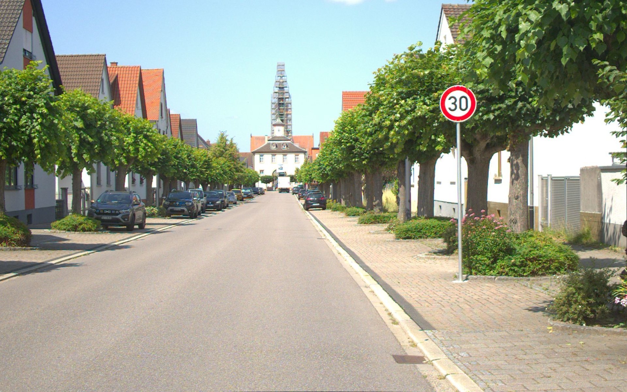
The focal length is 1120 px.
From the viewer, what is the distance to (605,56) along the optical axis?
33.1 ft

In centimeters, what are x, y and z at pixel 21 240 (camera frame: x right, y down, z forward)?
(-763, 128, 2941)

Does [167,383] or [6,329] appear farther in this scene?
[6,329]

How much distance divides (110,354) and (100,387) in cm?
182

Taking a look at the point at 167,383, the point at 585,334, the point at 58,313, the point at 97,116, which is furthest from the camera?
the point at 97,116

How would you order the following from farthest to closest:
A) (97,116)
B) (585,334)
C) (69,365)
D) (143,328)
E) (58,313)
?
(97,116), (58,313), (143,328), (585,334), (69,365)

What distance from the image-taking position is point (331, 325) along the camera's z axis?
539 inches

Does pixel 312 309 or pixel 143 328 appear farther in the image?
pixel 312 309

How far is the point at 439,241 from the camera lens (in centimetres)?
3171

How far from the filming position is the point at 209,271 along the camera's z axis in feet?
73.8

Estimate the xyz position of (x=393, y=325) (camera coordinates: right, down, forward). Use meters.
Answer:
(1.01, 1.65, 13.89)

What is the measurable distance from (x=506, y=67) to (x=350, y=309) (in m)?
4.51

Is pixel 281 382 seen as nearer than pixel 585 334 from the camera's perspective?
Yes

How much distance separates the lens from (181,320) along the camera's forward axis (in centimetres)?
1374

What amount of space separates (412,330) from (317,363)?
281 centimetres

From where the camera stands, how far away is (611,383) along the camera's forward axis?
30.2ft

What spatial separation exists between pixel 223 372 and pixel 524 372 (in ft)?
8.81

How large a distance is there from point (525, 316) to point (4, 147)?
17847 millimetres

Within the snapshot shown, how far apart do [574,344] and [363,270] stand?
1218 cm

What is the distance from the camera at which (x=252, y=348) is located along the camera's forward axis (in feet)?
37.8

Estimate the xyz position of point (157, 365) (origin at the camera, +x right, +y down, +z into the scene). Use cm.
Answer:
(-139, 155, 1011)

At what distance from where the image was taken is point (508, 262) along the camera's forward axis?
60.7ft

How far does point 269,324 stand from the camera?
13.6 m
